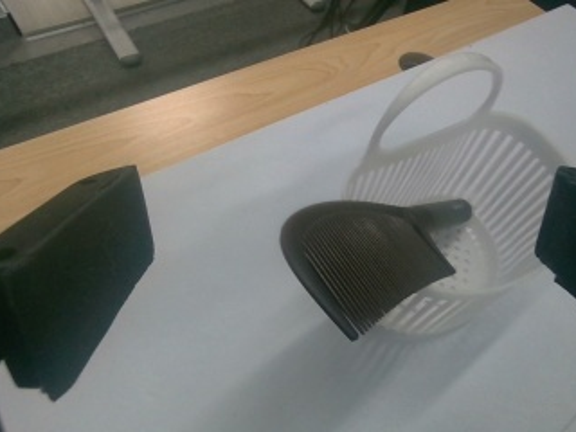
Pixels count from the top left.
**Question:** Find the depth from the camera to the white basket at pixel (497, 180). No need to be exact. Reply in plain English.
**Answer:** The white basket at pixel (497, 180) sits about 10 inches away.

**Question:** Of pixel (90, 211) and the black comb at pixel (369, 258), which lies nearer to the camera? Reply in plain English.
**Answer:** Pixel (90, 211) is closest.

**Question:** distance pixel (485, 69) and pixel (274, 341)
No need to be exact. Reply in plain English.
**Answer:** Best guess: 8 inches.

